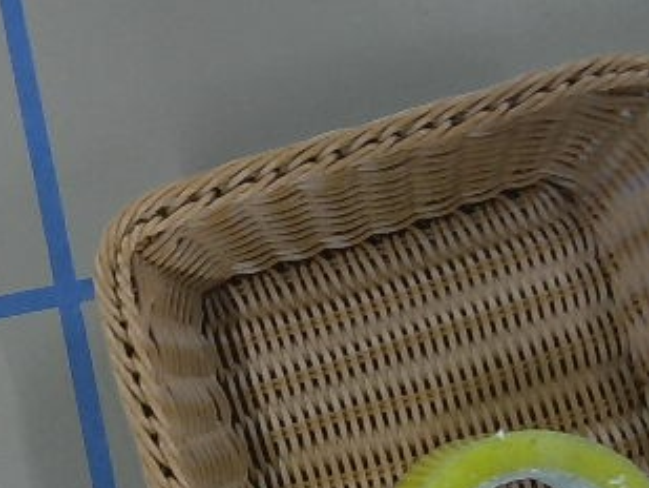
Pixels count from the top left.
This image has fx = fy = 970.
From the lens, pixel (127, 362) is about 36 centimetres away.
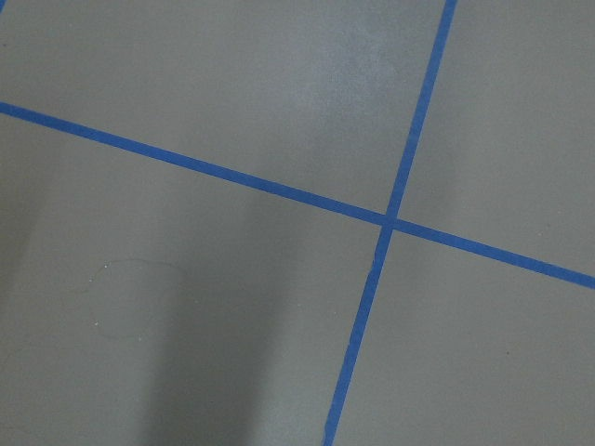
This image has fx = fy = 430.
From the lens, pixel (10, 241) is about 37 centimetres away.
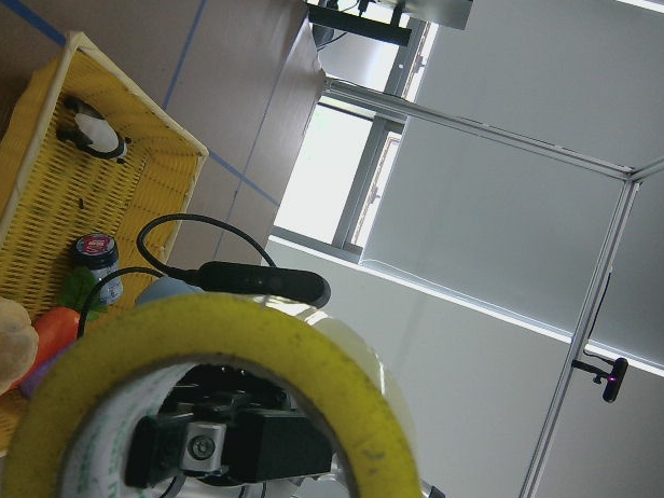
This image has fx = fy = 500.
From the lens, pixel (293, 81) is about 120 centimetres away.
